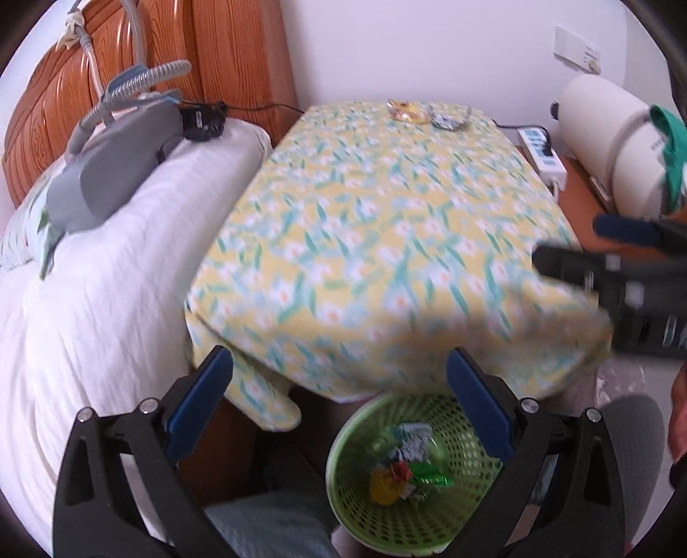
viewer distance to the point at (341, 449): 30 centimetres
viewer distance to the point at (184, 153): 29 centimetres
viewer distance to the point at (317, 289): 19 centimetres
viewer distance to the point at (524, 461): 4 centimetres
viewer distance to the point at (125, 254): 18 centimetres
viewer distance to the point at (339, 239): 22 centimetres
